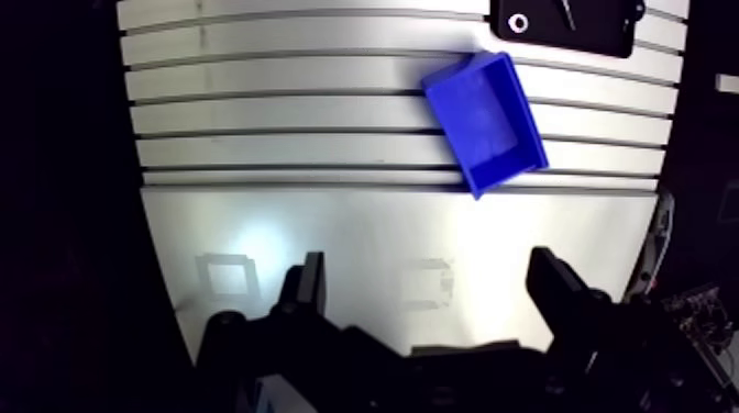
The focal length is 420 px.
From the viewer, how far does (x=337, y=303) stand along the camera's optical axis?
2.203ft

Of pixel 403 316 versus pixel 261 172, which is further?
pixel 403 316

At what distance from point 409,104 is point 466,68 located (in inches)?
4.21

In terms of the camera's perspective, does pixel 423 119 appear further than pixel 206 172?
No

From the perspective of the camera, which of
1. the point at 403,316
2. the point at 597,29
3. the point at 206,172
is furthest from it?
the point at 403,316

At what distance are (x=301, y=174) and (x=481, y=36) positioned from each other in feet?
0.961

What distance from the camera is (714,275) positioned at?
1800 millimetres

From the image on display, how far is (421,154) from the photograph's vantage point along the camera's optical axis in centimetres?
54.3

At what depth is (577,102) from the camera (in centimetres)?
50.4

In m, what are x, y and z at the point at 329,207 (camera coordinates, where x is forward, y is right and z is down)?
(0.569, -0.033, -0.005)

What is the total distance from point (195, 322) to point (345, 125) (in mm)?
432

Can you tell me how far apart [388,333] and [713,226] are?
2.123 m

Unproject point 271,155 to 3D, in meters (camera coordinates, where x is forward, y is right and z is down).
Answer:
(0.547, -0.109, -0.073)

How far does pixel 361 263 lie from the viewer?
0.611 meters

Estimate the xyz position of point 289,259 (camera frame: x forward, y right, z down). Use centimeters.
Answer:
(61.1, -9.3, 7.2)

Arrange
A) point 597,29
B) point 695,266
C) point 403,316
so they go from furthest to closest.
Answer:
point 695,266 → point 403,316 → point 597,29

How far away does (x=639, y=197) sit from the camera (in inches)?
21.54

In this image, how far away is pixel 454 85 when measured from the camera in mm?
495

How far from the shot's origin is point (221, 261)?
2.029 feet

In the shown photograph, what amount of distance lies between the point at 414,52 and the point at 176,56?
0.302m

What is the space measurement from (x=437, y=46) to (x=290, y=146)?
225mm

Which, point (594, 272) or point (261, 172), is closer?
point (261, 172)

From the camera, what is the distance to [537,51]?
0.470 meters
